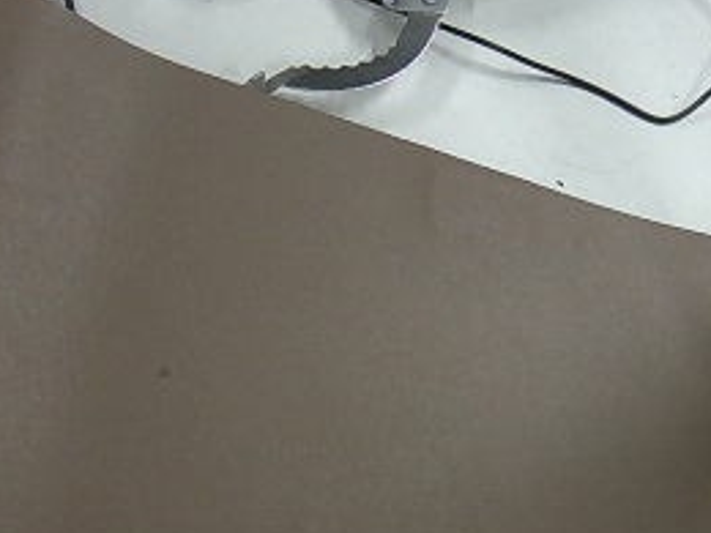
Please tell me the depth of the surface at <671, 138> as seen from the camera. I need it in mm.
687
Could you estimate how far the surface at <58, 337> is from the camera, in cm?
39.7
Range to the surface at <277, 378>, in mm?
415
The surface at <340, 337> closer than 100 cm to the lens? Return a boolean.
True
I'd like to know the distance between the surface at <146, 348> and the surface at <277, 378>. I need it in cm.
4.1
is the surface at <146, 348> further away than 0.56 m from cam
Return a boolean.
False
